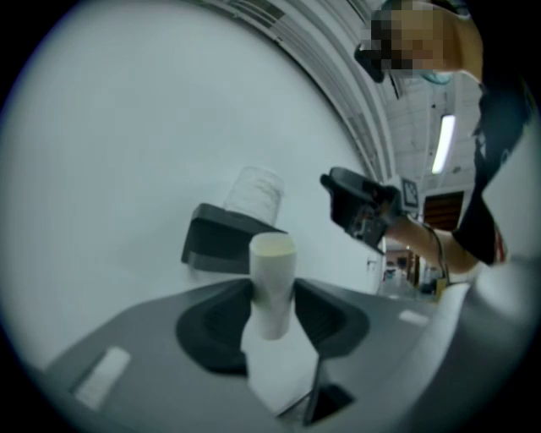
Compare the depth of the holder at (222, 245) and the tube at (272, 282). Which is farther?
The holder.
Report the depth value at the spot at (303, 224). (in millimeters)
433 mm.
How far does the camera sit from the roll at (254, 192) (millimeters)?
205 mm.
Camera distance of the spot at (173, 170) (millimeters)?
197 mm.
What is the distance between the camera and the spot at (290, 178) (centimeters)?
41.5 cm.
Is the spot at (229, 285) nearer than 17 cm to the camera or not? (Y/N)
Y.
